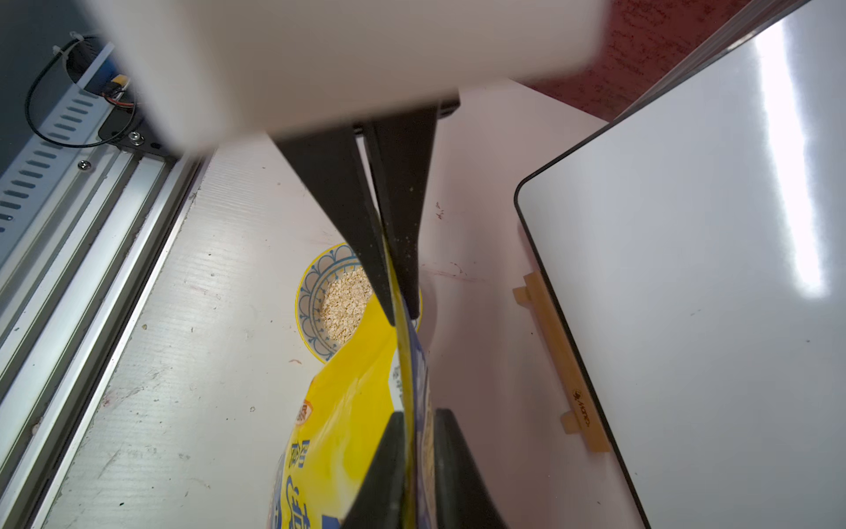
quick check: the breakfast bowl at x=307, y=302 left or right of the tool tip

left

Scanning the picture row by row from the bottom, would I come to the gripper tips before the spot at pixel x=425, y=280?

yes

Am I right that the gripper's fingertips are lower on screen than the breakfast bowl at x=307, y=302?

yes

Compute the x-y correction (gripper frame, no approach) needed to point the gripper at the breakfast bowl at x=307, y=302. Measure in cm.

left 10.8 / down 7.4

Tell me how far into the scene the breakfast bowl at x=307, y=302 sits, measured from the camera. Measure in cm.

28.5

